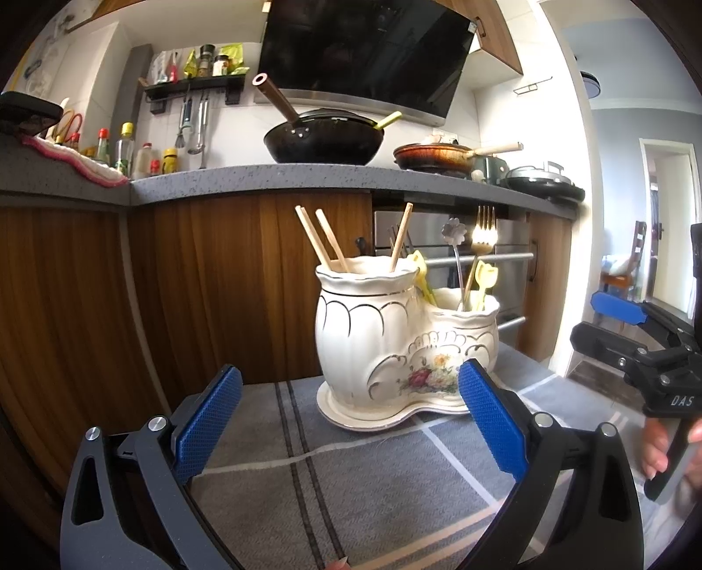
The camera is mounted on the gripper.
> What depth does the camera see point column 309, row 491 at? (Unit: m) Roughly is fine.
Estimated at 0.16m.
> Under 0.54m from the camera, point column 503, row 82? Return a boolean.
False
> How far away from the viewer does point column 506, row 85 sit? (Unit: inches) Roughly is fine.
I'd estimate 38in.
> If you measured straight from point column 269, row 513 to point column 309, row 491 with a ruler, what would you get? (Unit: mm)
I get 37mm.
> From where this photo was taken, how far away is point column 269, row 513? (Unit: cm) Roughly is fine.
Approximately 14cm.
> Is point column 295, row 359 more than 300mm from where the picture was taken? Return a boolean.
True
